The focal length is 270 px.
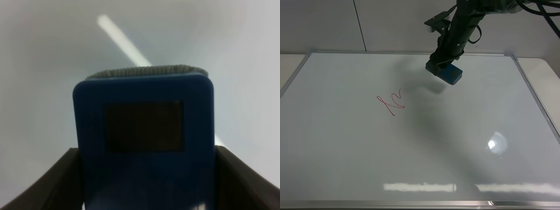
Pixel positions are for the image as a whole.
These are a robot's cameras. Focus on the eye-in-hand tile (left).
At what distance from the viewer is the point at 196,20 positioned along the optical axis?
0.656 feet

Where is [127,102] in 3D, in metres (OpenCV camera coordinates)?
(-0.005, -0.001, 0.099)

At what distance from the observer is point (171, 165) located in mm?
102

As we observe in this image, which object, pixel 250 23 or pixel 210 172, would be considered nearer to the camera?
pixel 210 172

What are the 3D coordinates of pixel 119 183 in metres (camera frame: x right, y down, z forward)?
(-0.009, 0.031, 0.105)

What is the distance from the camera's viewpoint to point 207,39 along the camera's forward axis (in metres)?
0.20

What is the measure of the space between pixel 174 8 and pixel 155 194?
0.468 ft

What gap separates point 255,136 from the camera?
20.7cm

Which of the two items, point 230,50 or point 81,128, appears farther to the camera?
point 230,50

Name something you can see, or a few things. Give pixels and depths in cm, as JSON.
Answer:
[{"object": "board eraser", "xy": [144, 131], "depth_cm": 10.1}]

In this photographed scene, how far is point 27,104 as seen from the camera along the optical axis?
0.20m

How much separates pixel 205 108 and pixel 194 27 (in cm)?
11.9

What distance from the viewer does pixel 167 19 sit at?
198mm

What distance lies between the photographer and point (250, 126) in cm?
20.6

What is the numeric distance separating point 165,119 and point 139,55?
0.356ft

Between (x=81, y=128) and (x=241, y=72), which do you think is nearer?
(x=81, y=128)

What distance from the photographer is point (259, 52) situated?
20.3 cm
